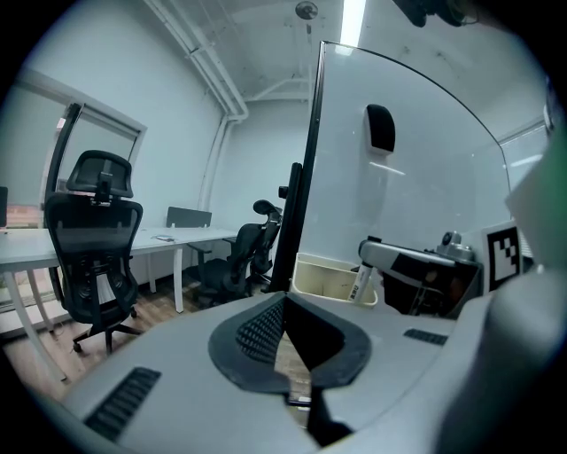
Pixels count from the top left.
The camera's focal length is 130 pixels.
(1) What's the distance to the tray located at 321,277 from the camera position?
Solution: That's 0.195 m.
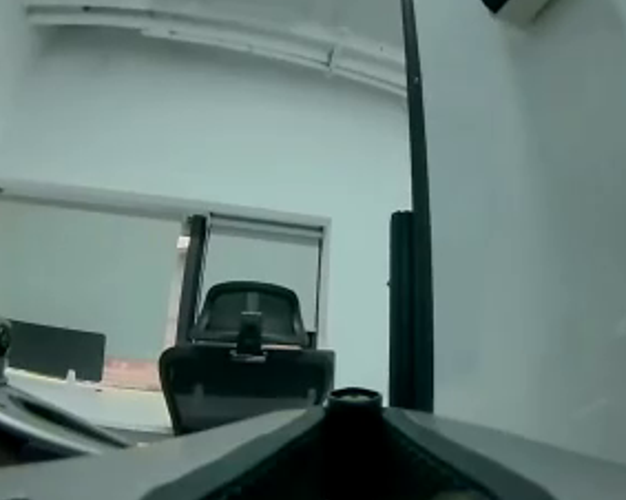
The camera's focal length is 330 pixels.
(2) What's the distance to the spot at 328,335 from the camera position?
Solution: That's 1.873 m.
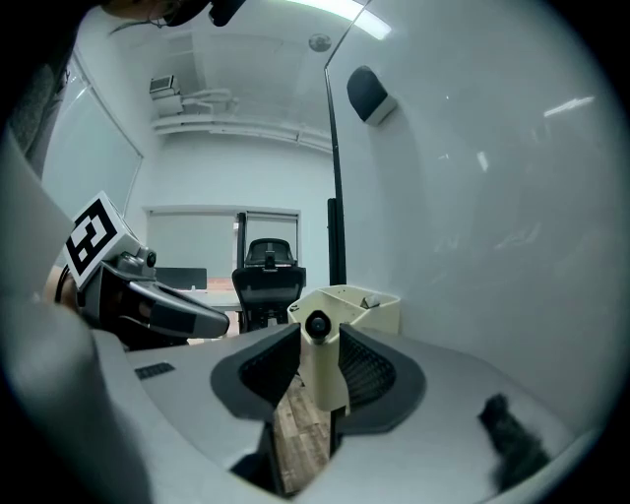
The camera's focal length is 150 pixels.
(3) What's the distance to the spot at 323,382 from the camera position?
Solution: That's 0.105 m.
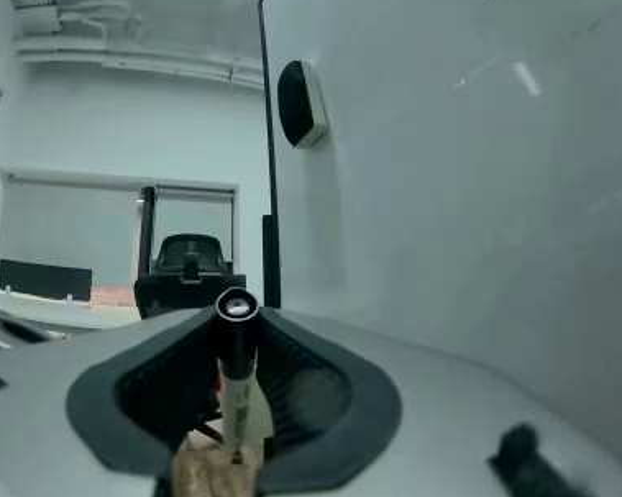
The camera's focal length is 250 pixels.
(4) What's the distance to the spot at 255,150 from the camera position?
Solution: That's 2.163 m.
